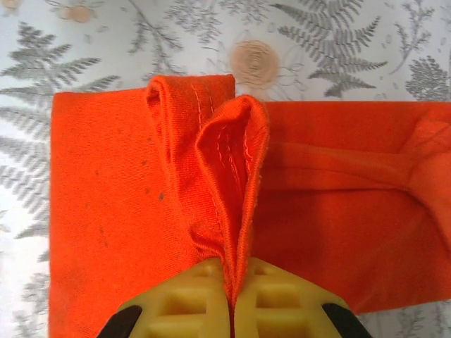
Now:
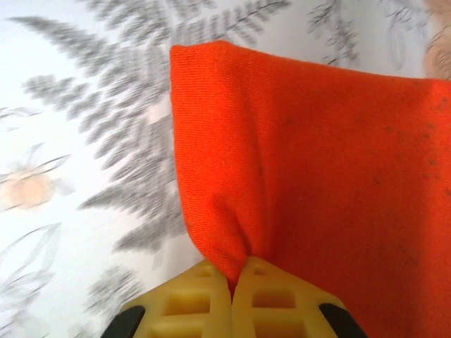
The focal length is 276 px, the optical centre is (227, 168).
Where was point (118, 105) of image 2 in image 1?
[35, 176]
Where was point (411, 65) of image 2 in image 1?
hidden
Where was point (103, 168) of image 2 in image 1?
[28, 214]
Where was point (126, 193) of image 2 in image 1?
[43, 227]
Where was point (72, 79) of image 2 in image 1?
[6, 165]
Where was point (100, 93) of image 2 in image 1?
[23, 171]
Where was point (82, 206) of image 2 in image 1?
[16, 238]
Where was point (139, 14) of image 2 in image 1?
[43, 122]
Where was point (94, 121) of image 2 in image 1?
[20, 187]
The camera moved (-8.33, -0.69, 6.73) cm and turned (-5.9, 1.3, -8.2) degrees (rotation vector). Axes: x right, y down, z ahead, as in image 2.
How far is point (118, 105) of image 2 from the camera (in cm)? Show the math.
Same point in image 1: (35, 176)
Lens distortion: small
Corrected for the turn = (35, 176) rotated by (5.9, -1.3, 8.2) degrees = (27, 119)
Disparity in x = 27 - 118 = -91 px
Pixels from centre = 27 - 227 = -200 px
Depth = (focal length * move right - pixels from centre * move ahead) / disparity = (276 * (-8.33) - (-200) * 6.73) / (-91) = (-2299.08 - (-1346)) / (-91) = -953.08 / (-91) = 10.5 cm
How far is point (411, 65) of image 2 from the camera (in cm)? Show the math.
Same point in image 1: hidden, so can't triangulate
Depth by eye: about 13.0 cm
